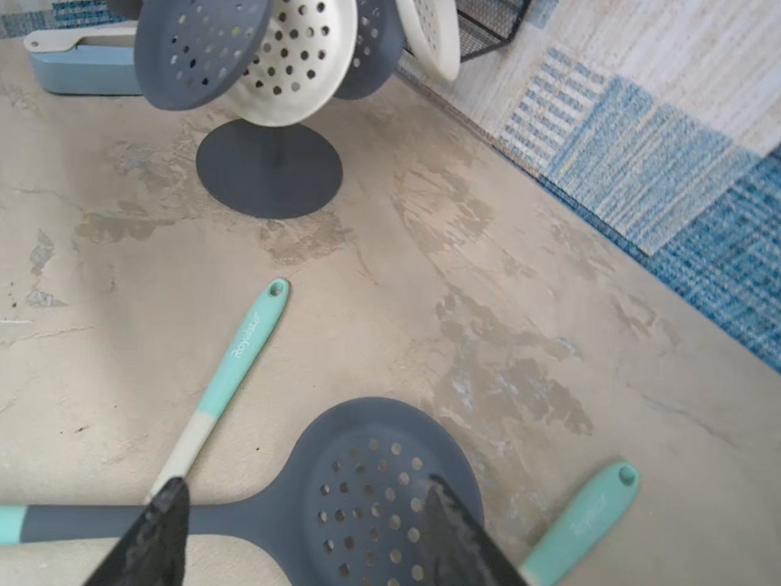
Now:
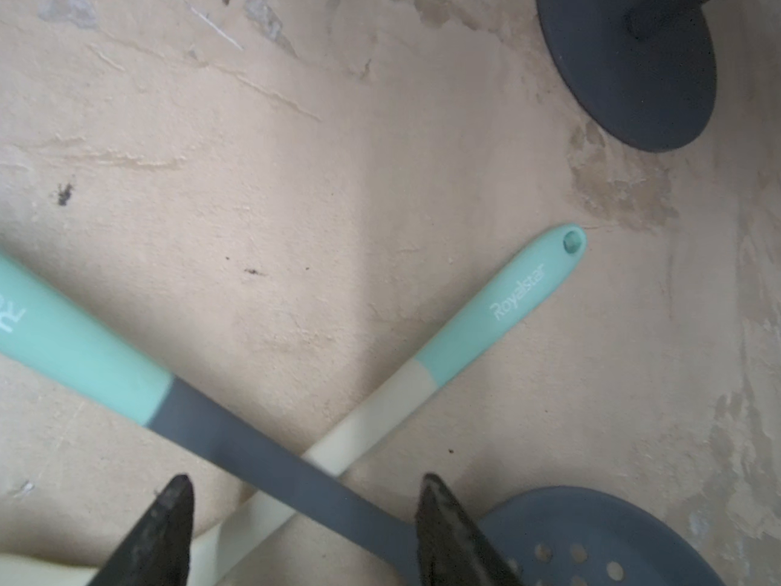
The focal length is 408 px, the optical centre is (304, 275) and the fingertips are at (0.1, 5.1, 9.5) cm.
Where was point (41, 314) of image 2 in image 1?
out of view
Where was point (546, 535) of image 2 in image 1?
[341, 451]
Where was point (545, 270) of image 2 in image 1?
[260, 314]
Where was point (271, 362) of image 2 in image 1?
[111, 471]
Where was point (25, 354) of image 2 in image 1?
out of view
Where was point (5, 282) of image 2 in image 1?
out of view
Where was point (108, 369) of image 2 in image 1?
out of view
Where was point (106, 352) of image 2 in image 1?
out of view
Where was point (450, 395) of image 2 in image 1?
[241, 417]
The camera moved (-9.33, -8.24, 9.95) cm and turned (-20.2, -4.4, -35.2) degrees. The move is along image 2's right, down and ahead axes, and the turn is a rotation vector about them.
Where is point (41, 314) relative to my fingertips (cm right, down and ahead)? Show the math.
Same point in image 1: out of view, so can't triangulate
Estimated depth ~ 10.4 cm
Right of the camera = (x - centre x) * depth / focal length = (41 - 304) * 10.4 / 408 = -6.7 cm
Down from the camera = (y - centre y) * depth / focal length = (314 - 275) * 10.4 / 408 = 1.0 cm
Offset = (right, down, depth) - fingertips = (-6.7, 1.0, 10.4) - (0.1, 5.1, 9.5) = (-6.8, -4.1, 0.9) cm
Is that point where the fingertips would close? no
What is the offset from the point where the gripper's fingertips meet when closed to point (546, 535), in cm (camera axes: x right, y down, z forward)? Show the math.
Same point in image 1: (341, 451)
Lens distortion: small
Corrected for the turn = (341, 451) rotated by (20.2, 4.4, 35.2) degrees = (308, 305)
Parallax in x = 308 - 546 = -238 px
Pixels from centre = 308 - 304 = 4 px
Depth = (focal length * move right - pixels from centre * move ahead) / parallax = (408 * (-9.33) - 4 * 9.95) / (-238) = (-3806.64 - 39.8) / (-238) = -3846.44 / (-238) = 16.2 cm
Right of the camera ~ 9.6 cm
Down from the camera ~ 9.7 cm
Offset = (right, down, depth) - fingertips = (9.6, 9.7, 16.2) - (0.1, 5.1, 9.5) = (9.5, 4.6, 6.7) cm
Is that point where the fingertips would close? no
